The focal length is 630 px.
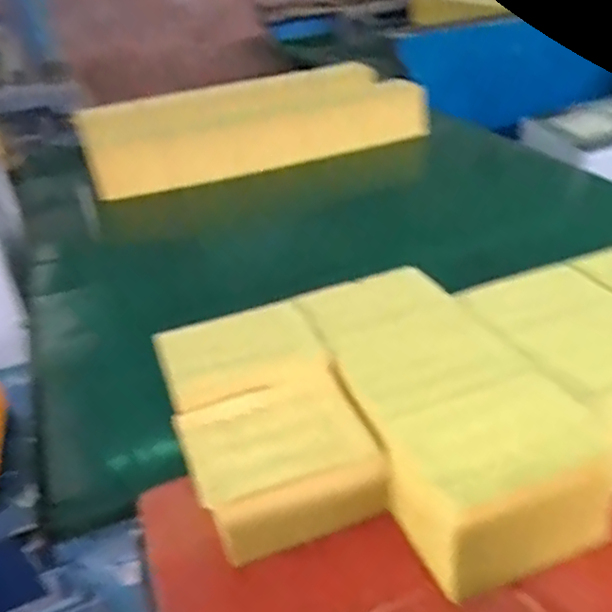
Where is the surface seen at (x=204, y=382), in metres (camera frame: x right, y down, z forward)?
(-0.104, 0.078, 0.644)

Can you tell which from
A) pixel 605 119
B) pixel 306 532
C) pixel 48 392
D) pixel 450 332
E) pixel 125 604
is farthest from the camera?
pixel 605 119

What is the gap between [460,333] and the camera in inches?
25.40

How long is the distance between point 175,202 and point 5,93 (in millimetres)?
569

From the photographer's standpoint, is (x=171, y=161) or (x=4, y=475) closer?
(x=4, y=475)

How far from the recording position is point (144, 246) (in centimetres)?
145.8

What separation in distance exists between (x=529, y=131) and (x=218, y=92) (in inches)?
40.54

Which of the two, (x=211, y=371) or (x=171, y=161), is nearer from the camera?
(x=211, y=371)

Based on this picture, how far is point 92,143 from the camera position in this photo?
1.465 m

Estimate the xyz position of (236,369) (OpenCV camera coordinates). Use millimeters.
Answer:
(-73, 67, 665)

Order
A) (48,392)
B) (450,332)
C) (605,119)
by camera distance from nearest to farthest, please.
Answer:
(450,332), (48,392), (605,119)

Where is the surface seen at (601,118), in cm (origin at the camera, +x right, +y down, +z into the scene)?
(91.5, -58.1, 195.0)

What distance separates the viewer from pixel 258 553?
575 mm

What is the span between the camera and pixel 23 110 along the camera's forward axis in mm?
1686

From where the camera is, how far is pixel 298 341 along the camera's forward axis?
0.682 metres

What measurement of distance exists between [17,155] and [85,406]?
1.200 meters

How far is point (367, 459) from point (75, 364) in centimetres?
47.7

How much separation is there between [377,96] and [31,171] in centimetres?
86.5

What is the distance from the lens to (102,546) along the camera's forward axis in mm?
1124

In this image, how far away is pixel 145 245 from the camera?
1.452m

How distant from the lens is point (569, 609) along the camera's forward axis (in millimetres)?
520

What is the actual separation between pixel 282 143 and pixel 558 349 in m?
1.092

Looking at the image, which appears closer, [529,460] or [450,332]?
[529,460]
